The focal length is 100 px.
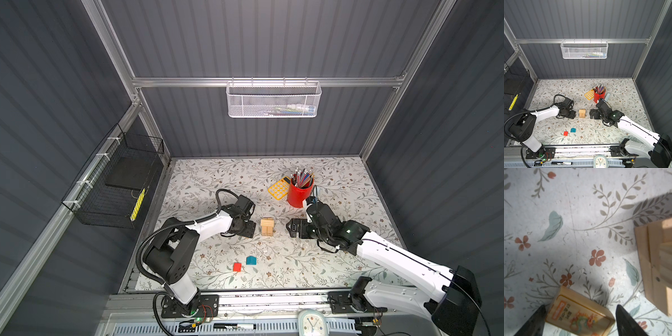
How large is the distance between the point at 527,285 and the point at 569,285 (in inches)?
1.54

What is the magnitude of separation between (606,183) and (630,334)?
112 mm

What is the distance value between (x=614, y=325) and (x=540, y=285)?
0.092m

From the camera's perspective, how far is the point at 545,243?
87mm

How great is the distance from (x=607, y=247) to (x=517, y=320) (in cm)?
11.0

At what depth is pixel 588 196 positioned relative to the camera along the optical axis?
89mm

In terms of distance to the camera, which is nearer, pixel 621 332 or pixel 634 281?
pixel 621 332

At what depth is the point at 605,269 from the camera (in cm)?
10.2

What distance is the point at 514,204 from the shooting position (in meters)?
0.078

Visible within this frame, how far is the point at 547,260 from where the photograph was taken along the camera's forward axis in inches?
3.52

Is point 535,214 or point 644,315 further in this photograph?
point 644,315

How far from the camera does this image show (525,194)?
0.079m

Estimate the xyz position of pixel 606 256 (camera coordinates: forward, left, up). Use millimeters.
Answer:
(100, -17, -4)

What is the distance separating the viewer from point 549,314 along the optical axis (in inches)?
3.20

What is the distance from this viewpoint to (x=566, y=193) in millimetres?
85

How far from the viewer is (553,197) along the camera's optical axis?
0.274 ft

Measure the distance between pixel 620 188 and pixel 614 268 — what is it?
0.228 feet

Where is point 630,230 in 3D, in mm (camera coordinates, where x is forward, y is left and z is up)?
(102, -41, 20)

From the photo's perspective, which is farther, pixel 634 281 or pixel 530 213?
pixel 634 281

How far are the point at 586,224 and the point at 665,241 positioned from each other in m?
0.062

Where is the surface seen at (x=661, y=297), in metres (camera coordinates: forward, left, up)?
(0.091, -0.063, -0.037)
